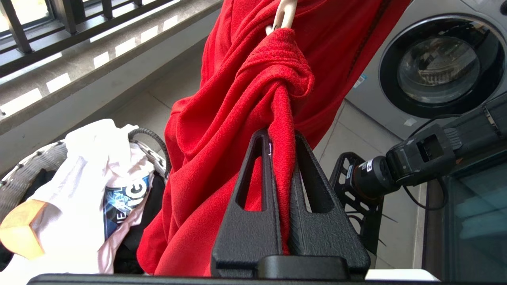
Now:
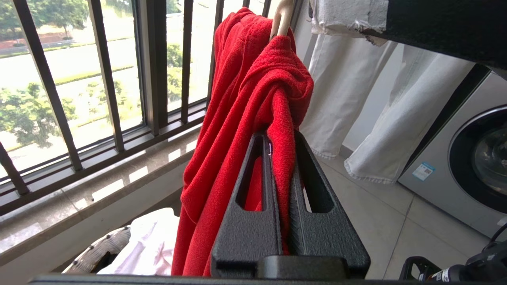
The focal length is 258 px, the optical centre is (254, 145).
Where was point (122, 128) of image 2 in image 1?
[22, 21]
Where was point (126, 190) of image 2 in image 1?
[47, 102]
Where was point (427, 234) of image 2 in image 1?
[352, 135]
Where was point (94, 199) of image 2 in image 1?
[5, 113]
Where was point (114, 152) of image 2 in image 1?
[17, 53]
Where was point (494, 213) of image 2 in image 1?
[405, 116]
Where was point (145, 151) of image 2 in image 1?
[61, 54]
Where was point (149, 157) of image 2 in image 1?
[69, 61]
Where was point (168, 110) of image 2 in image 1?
[84, 0]
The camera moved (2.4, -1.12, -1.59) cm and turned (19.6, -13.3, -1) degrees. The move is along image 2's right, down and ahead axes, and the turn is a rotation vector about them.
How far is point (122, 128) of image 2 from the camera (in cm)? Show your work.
Match in image 1: (22, 21)
Lens distortion: small
With the camera's turn undone = (22, 21) rotated by (-19.6, 13.3, 1) degrees = (128, 125)
Parallax in x = 128 - 122 = 6 px, too small to triangulate
Estimated depth: about 87.8 cm
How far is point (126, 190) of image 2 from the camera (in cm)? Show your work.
Match in image 1: (47, 102)
Lens distortion: small
With the camera's turn undone = (47, 102) rotated by (-19.6, 13.3, 1) degrees = (131, 189)
Parallax in x = 131 - 126 = 5 px, too small to triangulate
Estimated depth: about 81.1 cm
